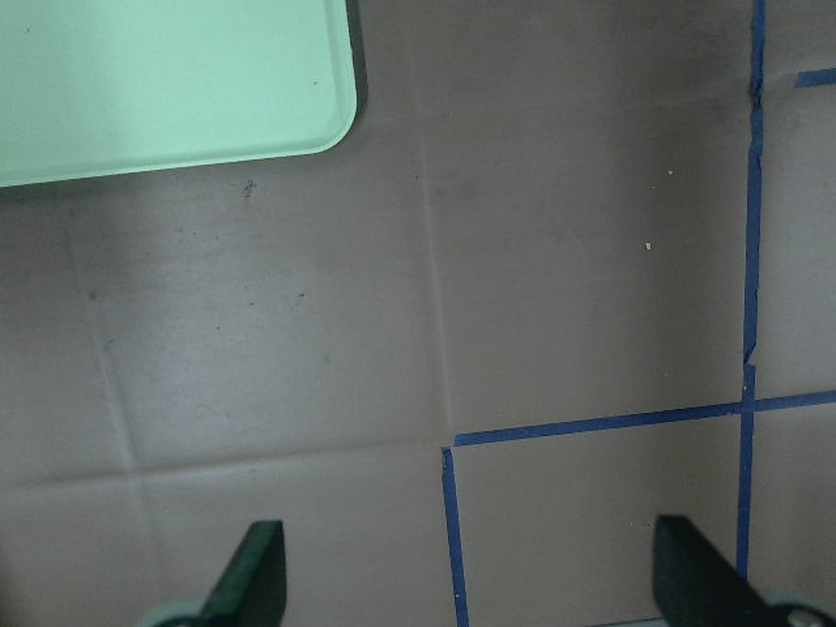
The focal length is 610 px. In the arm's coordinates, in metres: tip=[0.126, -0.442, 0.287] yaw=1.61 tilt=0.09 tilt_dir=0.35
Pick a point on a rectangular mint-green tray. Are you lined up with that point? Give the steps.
Rectangular mint-green tray: at (157, 79)
Spot straight below the gripper: (429, 320)
Error right in the image ≈ -0.175 m
Error up in the image ≈ 0.168 m
Image right, in the arm's axes = (cos(yaw), sin(yaw)) = (cos(1.61), sin(1.61)) = (-0.039, 0.999)
Image up, in the arm's axes = (-sin(yaw), cos(yaw)) = (-0.999, -0.039)
Move = error right × image right + error up × image up = -0.175 × (-0.039, 0.999) + 0.168 × (-0.999, -0.039) = (-0.161, -0.181) m
Goal = tip + move = (0.126, -0.442) + (-0.161, -0.181) = (-0.035, -0.623) m
Distance to move = √((-0.161)² + (-0.181)²) = 0.242 m
Lined up (within 0.02 m)? 0.242 ≥ 0.02, so no
